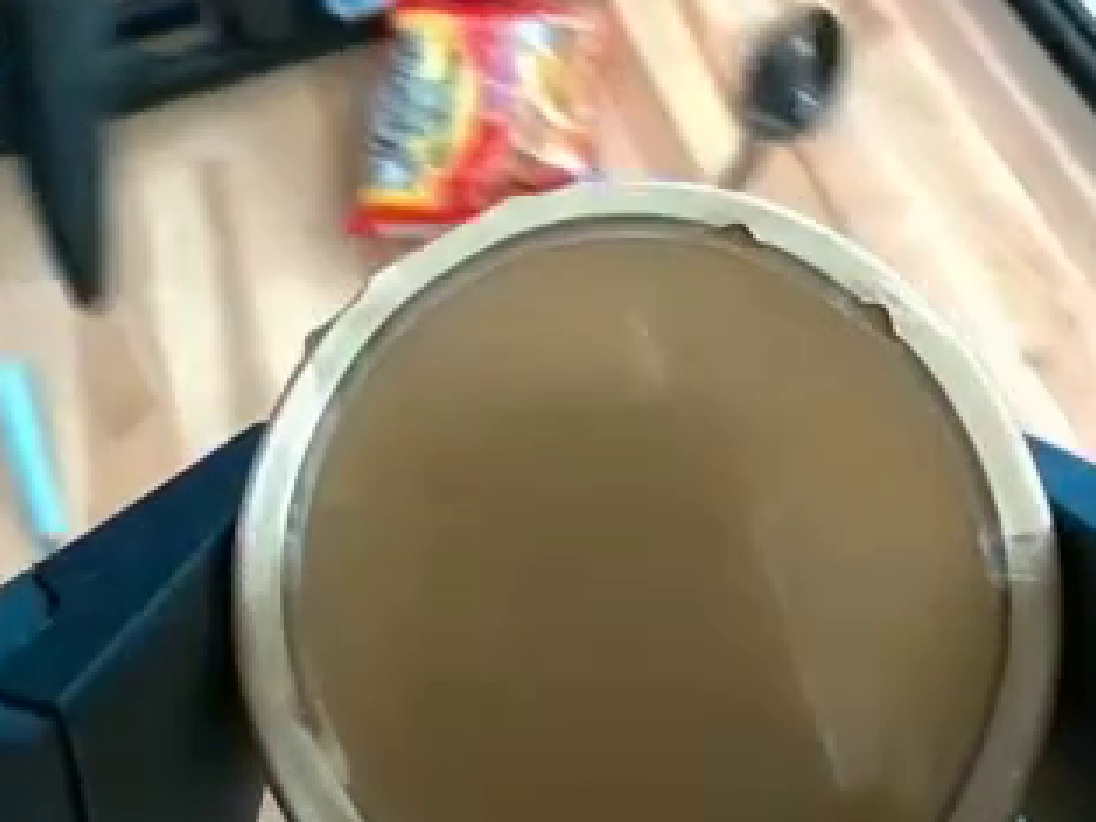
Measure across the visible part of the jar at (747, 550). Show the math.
Real span ≈ 5.8 cm
Opposite edges: (236, 550), (1055, 550)
Span in pixels = 1055 − 236 = 819 px
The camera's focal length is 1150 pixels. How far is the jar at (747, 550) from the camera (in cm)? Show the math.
Depth = focal length × real span / span in pixels = 1150 × 5.8 / 819 = 8.1 cm
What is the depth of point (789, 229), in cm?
8.5
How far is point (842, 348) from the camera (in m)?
0.083
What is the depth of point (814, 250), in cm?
8.5
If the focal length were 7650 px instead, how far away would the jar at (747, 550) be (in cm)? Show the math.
Depth = focal length × real span / span in pixels = 7650 × 5.8 / 819 = 54.2 cm
